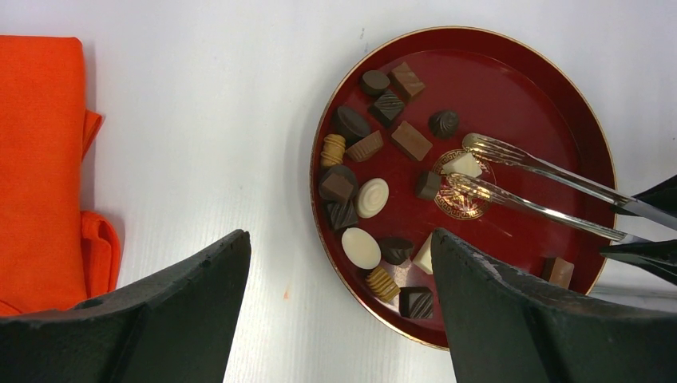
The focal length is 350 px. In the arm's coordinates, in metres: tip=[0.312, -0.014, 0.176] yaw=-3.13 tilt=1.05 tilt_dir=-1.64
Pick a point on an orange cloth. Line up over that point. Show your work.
Orange cloth: pixel (60, 245)
Where the gripper would land: (316, 242)
Offset right in the image: about -0.196 m
Offset up in the image: about -0.002 m
Image right, in the arm's axes = (cos(yaw), sin(yaw)) = (cos(-3.13), sin(-3.13)) = (-1.000, -0.012)
Image up, in the arm's axes = (-sin(yaw), cos(yaw)) = (0.012, -1.000)
Move = offset right * image right + offset up * image up = -0.196 * (-1.000, -0.012) + (-0.002) * (0.012, -1.000) = (0.196, 0.004) m
Goal = tip + move = (0.312, -0.014) + (0.196, 0.004) = (0.508, -0.010) m
Distance to move = sqrt(0.196^2 + 0.004^2) = 0.196 m
Lined up before moving (within 0.02 m)? 0.196 >= 0.02, so no
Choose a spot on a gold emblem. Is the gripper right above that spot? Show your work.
Gold emblem: pixel (461, 207)
Where the gripper would land: (316, 242)
Offset right in the image: about 0.139 m
Offset up in the image: about 0.032 m
Image right, in the arm's axes = (cos(yaw), sin(yaw)) = (cos(-3.13), sin(-3.13)) = (-1.000, -0.012)
Image up, in the arm's axes = (-sin(yaw), cos(yaw)) = (0.012, -1.000)
Move = offset right * image right + offset up * image up = 0.139 * (-1.000, -0.012) + 0.032 * (0.012, -1.000) = (-0.139, -0.034) m
Goal = tip + move = (0.312, -0.014) + (-0.139, -0.034) = (0.173, -0.048) m
Distance to move = sqrt((-0.139)^2 + (-0.034)^2) = 0.143 m
Lined up (within 0.02 m)? 0.143 >= 0.02, so no
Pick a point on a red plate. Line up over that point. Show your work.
Red plate: pixel (518, 103)
Where the gripper would land: (316, 242)
Offset right in the image: about 0.210 m
Offset up in the image: about 0.141 m
Image right, in the arm's axes = (cos(yaw), sin(yaw)) = (cos(-3.13), sin(-3.13)) = (-1.000, -0.012)
Image up, in the arm's axes = (-sin(yaw), cos(yaw)) = (0.012, -1.000)
Move = offset right * image right + offset up * image up = 0.210 * (-1.000, -0.012) + 0.141 * (0.012, -1.000) = (-0.208, -0.144) m
Goal = tip + move = (0.312, -0.014) + (-0.208, -0.144) = (0.104, -0.158) m
Distance to move = sqrt((-0.208)^2 + (-0.144)^2) = 0.253 m
Lined up before moving (within 0.02 m)? 0.253 >= 0.02, so no
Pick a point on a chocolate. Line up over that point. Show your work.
Chocolate: pixel (386, 108)
Where the gripper would land: (316, 242)
Offset right in the image: about 0.063 m
Offset up in the image: about 0.121 m
Image right, in the arm's axes = (cos(yaw), sin(yaw)) = (cos(-3.13), sin(-3.13)) = (-1.000, -0.012)
Image up, in the arm's axes = (-sin(yaw), cos(yaw)) = (0.012, -1.000)
Move = offset right * image right + offset up * image up = 0.063 * (-1.000, -0.012) + 0.121 * (0.012, -1.000) = (-0.062, -0.122) m
Goal = tip + move = (0.312, -0.014) + (-0.062, -0.122) = (0.250, -0.136) m
Distance to move = sqrt((-0.062)^2 + (-0.122)^2) = 0.137 m
Lined up before moving (within 0.02 m)? 0.137 >= 0.02, so no
